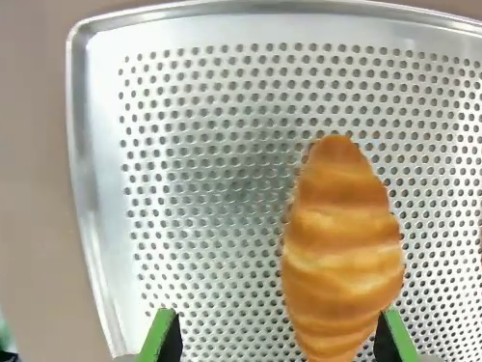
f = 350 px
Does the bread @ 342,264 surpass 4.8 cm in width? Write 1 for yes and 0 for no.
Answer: 1
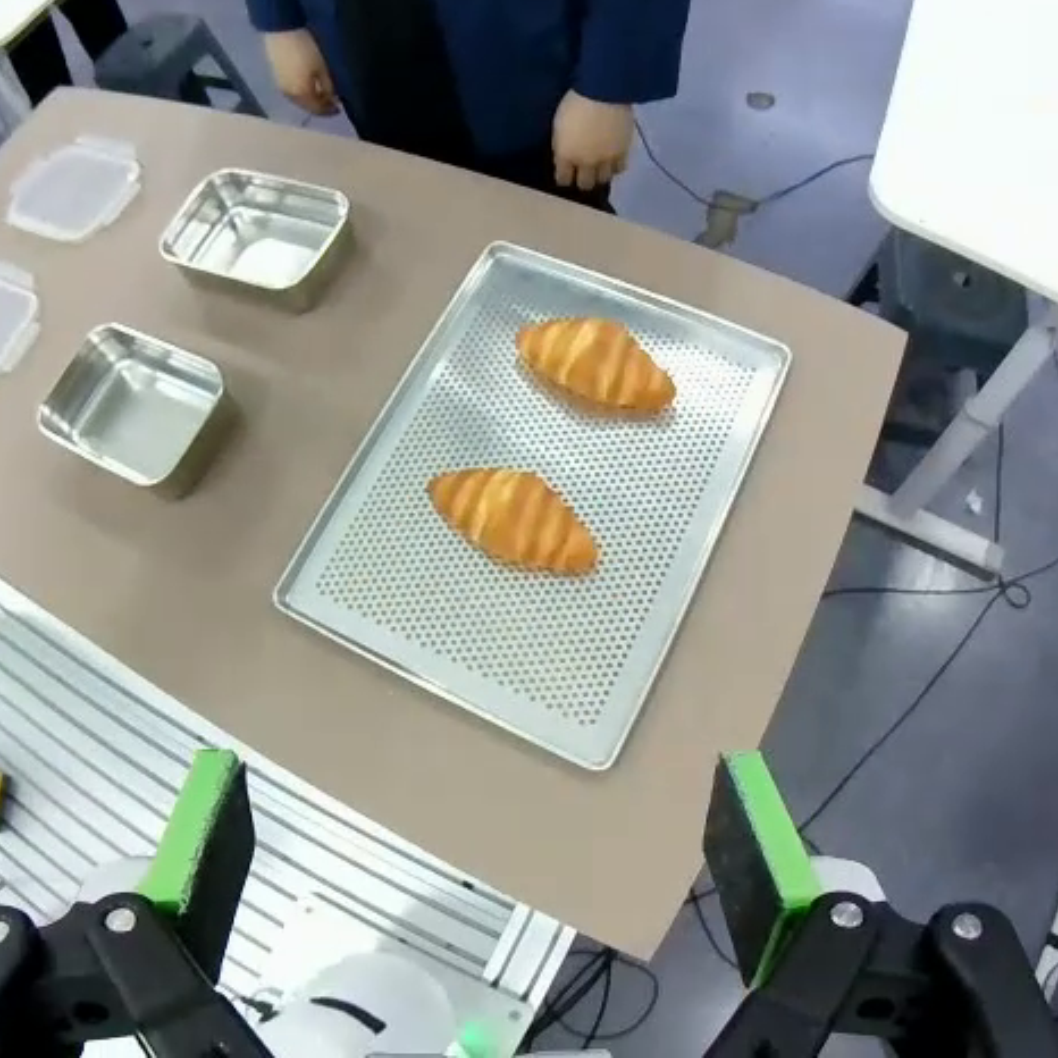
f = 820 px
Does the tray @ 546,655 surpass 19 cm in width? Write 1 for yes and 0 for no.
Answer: 1
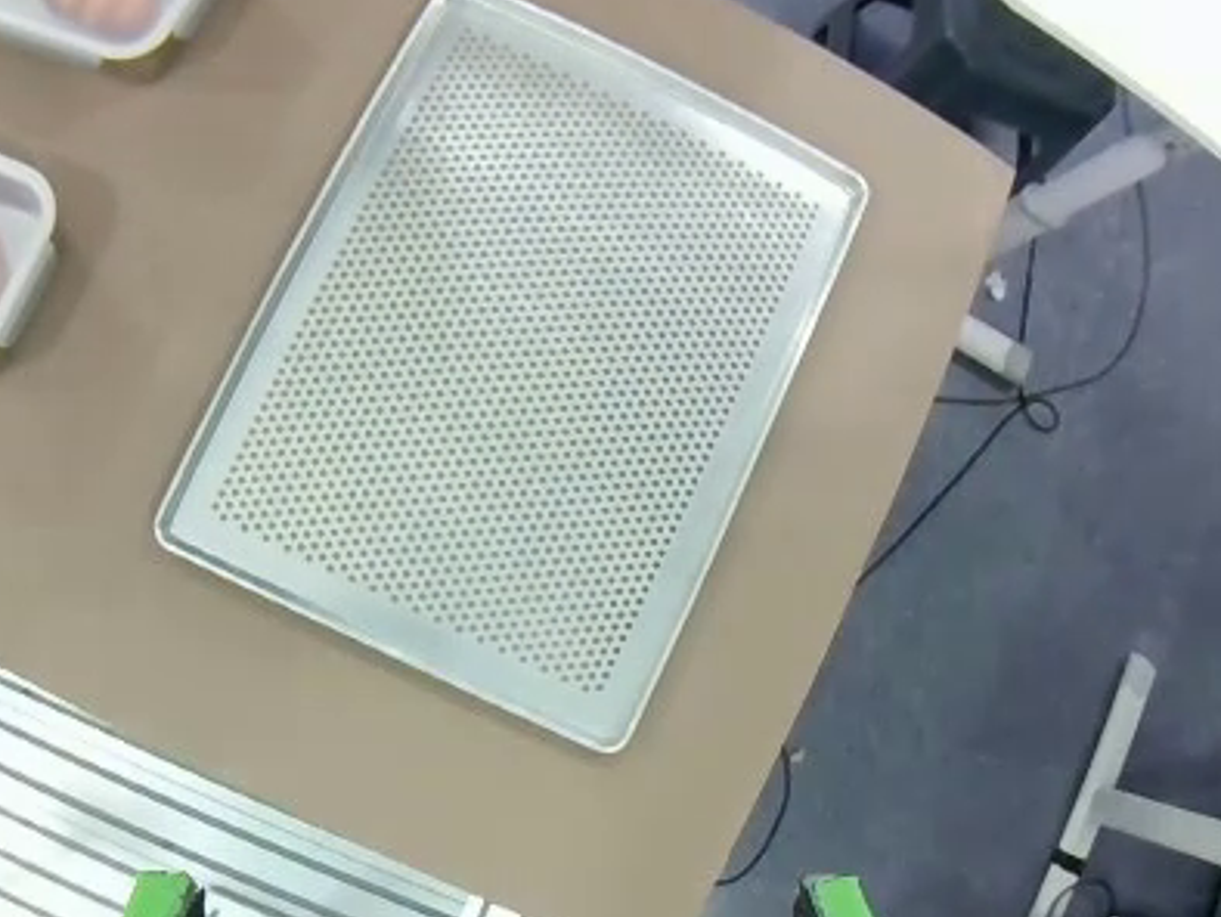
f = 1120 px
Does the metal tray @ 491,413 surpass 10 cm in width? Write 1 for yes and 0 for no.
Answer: 1
